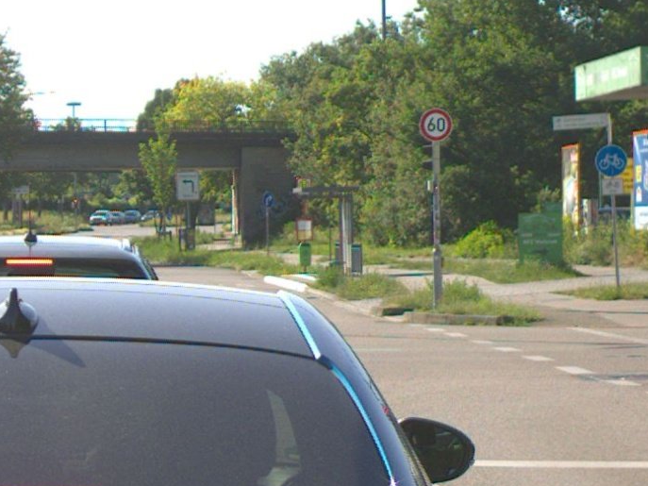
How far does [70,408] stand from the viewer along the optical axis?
5.06m

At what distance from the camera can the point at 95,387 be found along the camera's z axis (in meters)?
4.78

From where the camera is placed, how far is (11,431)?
4.63 m

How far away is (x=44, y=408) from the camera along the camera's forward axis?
509 cm
